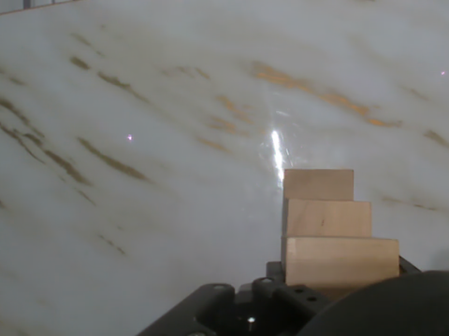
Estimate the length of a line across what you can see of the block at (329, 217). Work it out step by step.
Physical size ≈ 4.7 cm
Endpoints: (287, 217), (370, 218)
Size in pixels = √((370 - 287)² + (218 - 217)²) = 83 px
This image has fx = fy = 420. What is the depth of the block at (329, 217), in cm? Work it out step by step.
Depth = focal length · physical size / size in pixels = 420 · 4.7 / 83 = 23.8 cm
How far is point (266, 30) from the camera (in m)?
0.36
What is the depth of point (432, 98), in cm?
34.4
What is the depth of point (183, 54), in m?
0.36
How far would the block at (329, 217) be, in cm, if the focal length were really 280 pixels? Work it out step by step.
Depth = focal length · physical size / size in pixels = 280 · 4.7 / 83 = 15.9 cm
